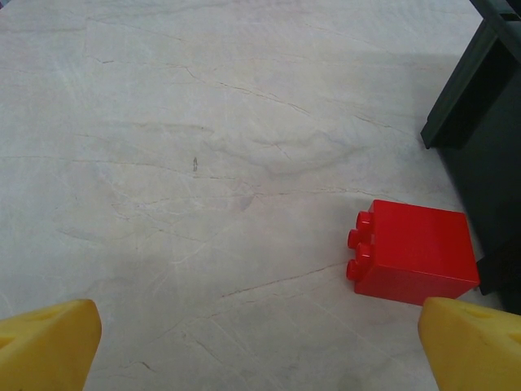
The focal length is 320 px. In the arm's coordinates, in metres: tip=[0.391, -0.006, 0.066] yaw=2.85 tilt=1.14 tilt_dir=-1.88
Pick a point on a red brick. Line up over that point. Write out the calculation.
Red brick: pixel (411, 252)
Where the gripper would land: (254, 356)
Gap right in the image ≈ 0.061 m
Gap up in the image ≈ 0.031 m
Image right, in the arm's axes = (cos(yaw), sin(yaw)) = (cos(2.85), sin(2.85)) = (-0.958, 0.287)
Image up, in the arm's axes = (-sin(yaw), cos(yaw)) = (-0.287, -0.958)
Move = gap right * image right + gap up * image up = 0.061 * (-0.958, 0.287) + 0.031 * (-0.287, -0.958) = (-0.067, -0.012) m
New position = tip + move = (0.391, -0.006) + (-0.067, -0.012) = (0.324, -0.018) m
Length of the move = sqrt((-0.067)^2 + (-0.012)^2) = 0.068 m
Lined up to begin with (within 0.02 m)? 0.068 >= 0.02, so no
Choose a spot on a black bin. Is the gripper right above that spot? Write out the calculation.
Black bin: pixel (476, 98)
Where the gripper would land: (254, 356)
Gap right in the image ≈ 0.110 m
Gap up in the image ≈ 0.107 m
Image right, in the arm's axes = (cos(yaw), sin(yaw)) = (cos(2.85), sin(2.85)) = (-0.958, 0.287)
Image up, in the arm's axes = (-sin(yaw), cos(yaw)) = (-0.287, -0.958)
Move = gap right * image right + gap up * image up = 0.110 * (-0.958, 0.287) + 0.107 * (-0.287, -0.958) = (-0.136, -0.071) m
New position = tip + move = (0.391, -0.006) + (-0.136, -0.071) = (0.255, -0.077) m
Length of the move = sqrt((-0.136)^2 + (-0.071)^2) = 0.153 m
Lined up (within 0.02 m)? 0.153 >= 0.02, so no
